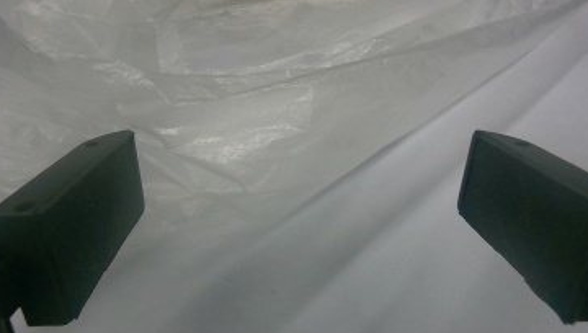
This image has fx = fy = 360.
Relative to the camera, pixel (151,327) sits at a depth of 11.0 centimetres.
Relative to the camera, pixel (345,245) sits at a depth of 12.8 centimetres.
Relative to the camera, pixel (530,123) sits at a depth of 17.3 centimetres.
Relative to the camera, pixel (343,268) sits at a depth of 12.2 centimetres.
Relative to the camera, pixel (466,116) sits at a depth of 17.4 centimetres.
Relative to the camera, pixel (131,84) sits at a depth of 18.3 centimetres.
